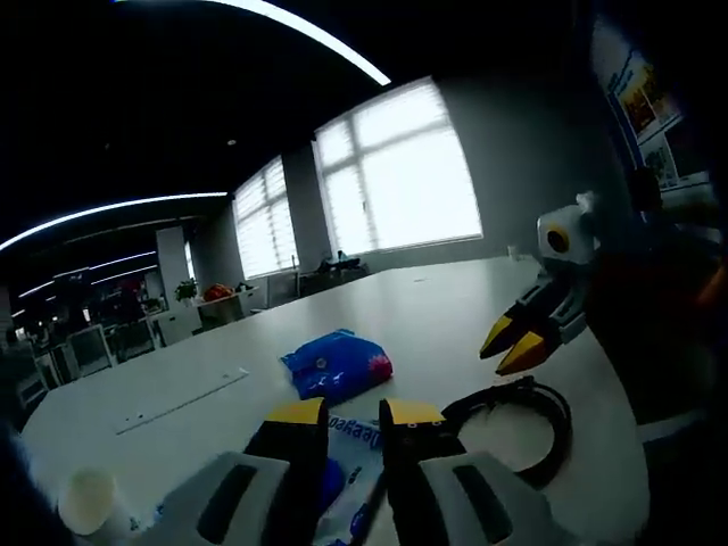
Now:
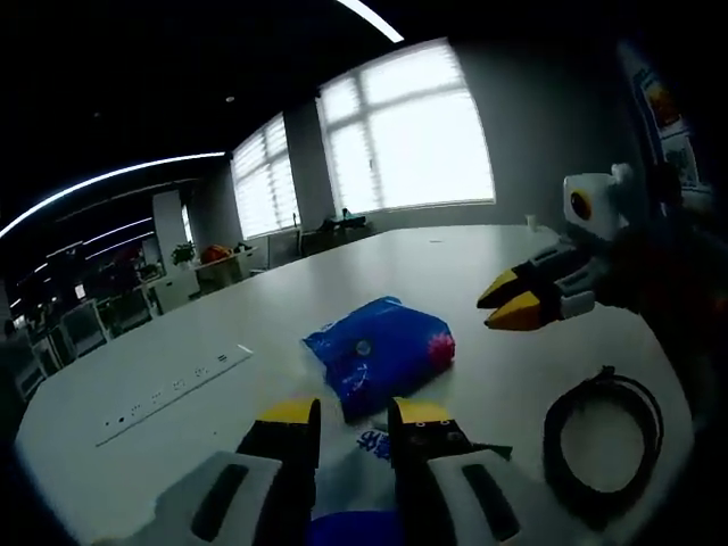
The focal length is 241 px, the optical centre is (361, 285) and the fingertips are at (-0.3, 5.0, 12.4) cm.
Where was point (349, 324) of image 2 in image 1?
[312, 347]
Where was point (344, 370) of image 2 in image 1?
[304, 378]
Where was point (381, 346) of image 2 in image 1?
[334, 362]
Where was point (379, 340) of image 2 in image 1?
[332, 358]
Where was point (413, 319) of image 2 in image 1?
[357, 344]
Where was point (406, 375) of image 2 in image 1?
[352, 384]
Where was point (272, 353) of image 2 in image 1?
[263, 373]
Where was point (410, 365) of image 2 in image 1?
[355, 377]
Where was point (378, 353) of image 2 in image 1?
[331, 367]
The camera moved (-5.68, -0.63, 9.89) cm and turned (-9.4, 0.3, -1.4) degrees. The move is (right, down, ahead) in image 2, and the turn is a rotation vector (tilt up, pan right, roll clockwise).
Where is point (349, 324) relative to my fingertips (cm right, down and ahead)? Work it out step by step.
Match in image 1: (312, 347)
Lens distortion: too large to triangulate
Depth ≈ 22.0 cm
Right of the camera = (x - centre x) × depth / focal length = (349 - 361) × 22.0 / 241 = -1.1 cm
Down from the camera = (y - centre y) × depth / focal length = (324 - 285) × 22.0 / 241 = 3.6 cm
From the fingertips = (right, down, depth) - fingertips = (-1.1, 3.6, 22.0) - (-0.3, 5.0, 12.4) = (-0.8, -1.4, 9.6) cm
Between the fingers? no
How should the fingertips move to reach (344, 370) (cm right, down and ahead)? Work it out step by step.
Match in image 1: (304, 378)
Lens distortion: too large to triangulate
Depth ≈ 19.2 cm
Right of the camera ≈ -1.5 cm
Down from the camera ≈ 7.1 cm
From the fingertips = (right, down, depth) - fingertips = (-1.5, 7.1, 19.2) - (-0.3, 5.0, 12.4) = (-1.2, 2.1, 6.8) cm
Between the fingers? no
